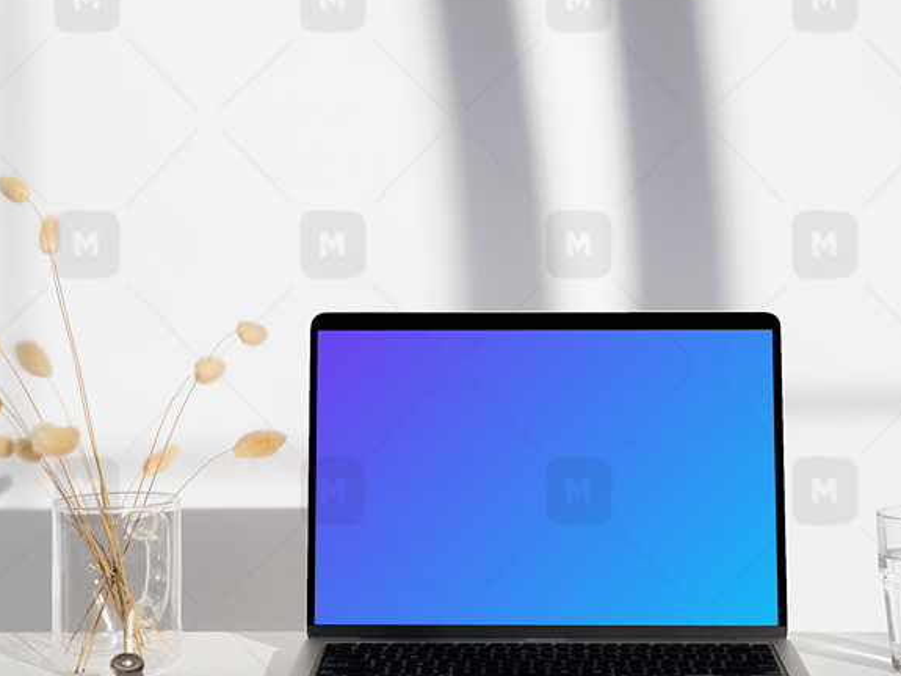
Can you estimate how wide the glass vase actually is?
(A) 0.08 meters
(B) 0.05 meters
(A) 0.08 meters
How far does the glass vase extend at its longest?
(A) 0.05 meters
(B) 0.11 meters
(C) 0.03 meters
(B) 0.11 meters
